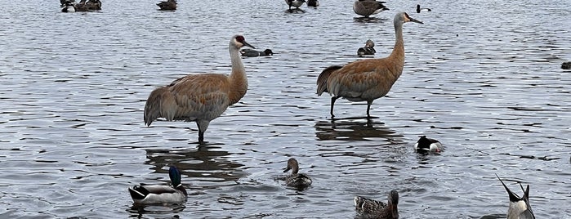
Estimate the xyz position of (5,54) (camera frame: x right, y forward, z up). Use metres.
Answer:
(-9.30, 32.91, 1.83)

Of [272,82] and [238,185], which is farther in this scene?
[272,82]

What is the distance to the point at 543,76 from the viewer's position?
26.5 metres

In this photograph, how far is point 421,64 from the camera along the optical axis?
29656 millimetres

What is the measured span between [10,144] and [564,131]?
10093 millimetres

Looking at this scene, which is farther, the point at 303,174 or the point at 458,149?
the point at 458,149

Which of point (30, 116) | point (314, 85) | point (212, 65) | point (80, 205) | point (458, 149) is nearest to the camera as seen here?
point (80, 205)

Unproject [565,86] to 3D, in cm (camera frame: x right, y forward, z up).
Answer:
(691, 2445, 57)

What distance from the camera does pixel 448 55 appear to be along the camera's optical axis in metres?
32.2

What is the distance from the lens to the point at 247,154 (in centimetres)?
1680

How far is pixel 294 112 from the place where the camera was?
2130 cm

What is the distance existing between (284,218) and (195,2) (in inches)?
2283

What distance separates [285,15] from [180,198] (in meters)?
41.8

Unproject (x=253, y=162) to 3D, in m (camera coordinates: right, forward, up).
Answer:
(-0.52, 16.22, -0.86)

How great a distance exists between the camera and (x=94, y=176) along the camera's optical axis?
14930mm

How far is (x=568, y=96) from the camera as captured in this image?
22828 millimetres

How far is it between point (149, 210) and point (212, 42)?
25.3 meters

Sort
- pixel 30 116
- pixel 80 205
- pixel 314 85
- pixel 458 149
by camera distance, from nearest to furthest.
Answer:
pixel 80 205
pixel 458 149
pixel 30 116
pixel 314 85

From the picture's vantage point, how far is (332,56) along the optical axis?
32531 millimetres

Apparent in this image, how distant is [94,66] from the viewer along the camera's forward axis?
2950 centimetres

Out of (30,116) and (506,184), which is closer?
(506,184)

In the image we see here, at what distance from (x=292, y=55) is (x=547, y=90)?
1100 centimetres

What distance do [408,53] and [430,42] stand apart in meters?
4.86
